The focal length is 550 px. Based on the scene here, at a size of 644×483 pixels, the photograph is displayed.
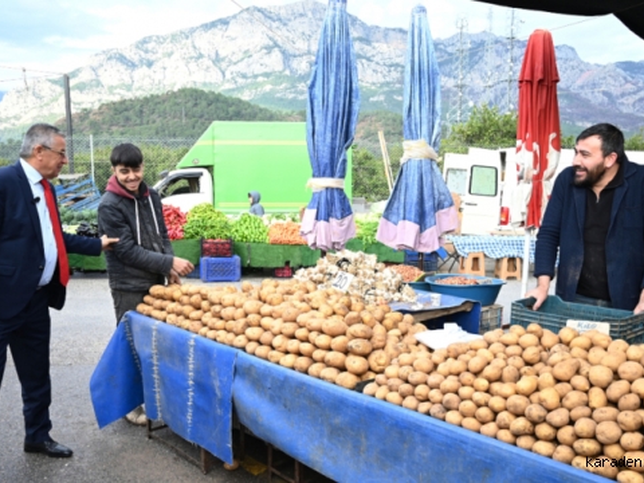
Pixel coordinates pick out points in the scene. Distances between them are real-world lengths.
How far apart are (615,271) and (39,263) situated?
3.65m

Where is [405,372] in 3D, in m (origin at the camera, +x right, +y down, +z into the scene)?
(0.39, 0.61, 2.55)

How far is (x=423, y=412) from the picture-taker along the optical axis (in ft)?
7.66

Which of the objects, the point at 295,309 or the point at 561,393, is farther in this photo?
the point at 295,309

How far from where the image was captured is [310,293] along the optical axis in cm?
375

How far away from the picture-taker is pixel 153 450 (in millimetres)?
3887

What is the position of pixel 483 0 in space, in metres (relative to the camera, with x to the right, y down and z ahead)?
(1.04, -1.54, 3.52)

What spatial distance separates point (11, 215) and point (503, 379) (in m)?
2.93

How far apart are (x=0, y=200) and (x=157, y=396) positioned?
1.66 meters

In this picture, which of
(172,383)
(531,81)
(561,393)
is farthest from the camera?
(531,81)

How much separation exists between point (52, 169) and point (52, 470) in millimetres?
1958

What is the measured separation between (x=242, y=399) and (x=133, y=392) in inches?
54.6

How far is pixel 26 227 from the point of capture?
3.37m

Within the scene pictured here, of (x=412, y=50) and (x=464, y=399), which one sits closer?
(x=464, y=399)

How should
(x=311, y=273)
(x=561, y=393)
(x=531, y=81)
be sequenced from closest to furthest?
(x=561, y=393) < (x=311, y=273) < (x=531, y=81)

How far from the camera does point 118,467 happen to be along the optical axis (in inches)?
142

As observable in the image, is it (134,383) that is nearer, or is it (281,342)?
(281,342)

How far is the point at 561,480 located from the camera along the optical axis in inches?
72.8

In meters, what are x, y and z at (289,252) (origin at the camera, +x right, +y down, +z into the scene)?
(-0.65, 0.22, 10.74)

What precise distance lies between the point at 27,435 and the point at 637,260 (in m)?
4.20

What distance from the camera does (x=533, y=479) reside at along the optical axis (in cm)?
192

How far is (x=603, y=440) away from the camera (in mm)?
1898

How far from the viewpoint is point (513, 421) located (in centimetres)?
209
